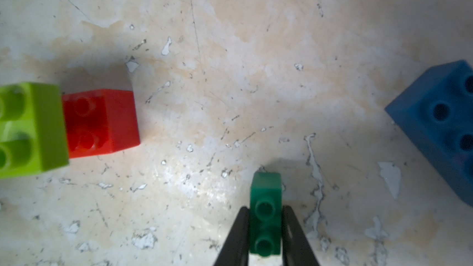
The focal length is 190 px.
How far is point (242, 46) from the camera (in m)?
0.106
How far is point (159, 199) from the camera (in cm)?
11.3
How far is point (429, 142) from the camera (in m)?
0.086
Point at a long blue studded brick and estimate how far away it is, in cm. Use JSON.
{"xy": [460, 133], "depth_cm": 7.8}
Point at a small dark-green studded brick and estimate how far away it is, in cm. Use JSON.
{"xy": [266, 193], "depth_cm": 8.4}
